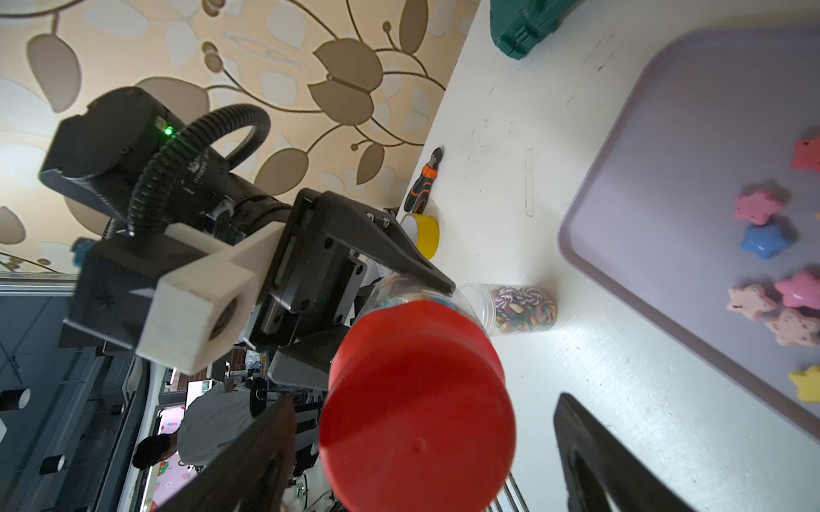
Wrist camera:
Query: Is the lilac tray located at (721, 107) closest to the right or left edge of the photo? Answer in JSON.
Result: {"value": "right"}
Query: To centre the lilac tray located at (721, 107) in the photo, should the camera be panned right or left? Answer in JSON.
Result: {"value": "right"}
